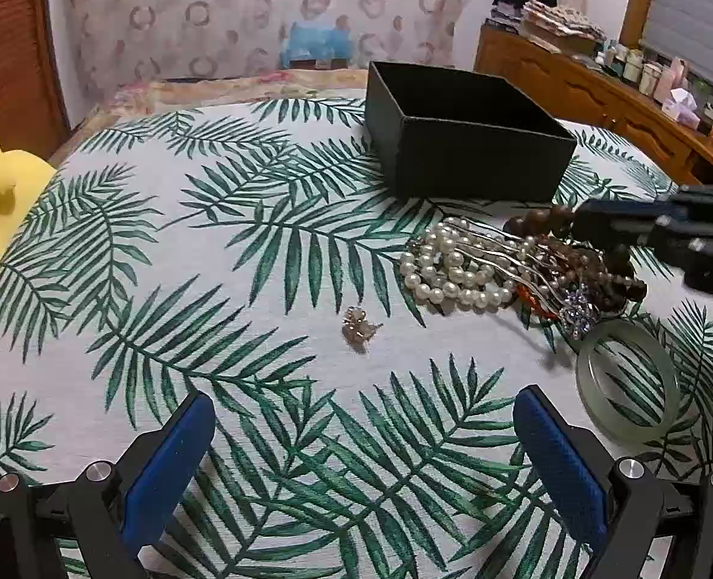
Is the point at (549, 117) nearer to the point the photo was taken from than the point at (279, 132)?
yes
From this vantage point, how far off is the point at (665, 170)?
36.3 in or so.
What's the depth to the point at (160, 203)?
It's roughly 8.6 in from the lens.
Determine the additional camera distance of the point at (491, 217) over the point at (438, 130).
Close to 1.3 in.
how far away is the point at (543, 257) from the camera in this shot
7.0 in from the camera.
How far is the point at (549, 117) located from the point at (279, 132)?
Approximately 8.6 in.
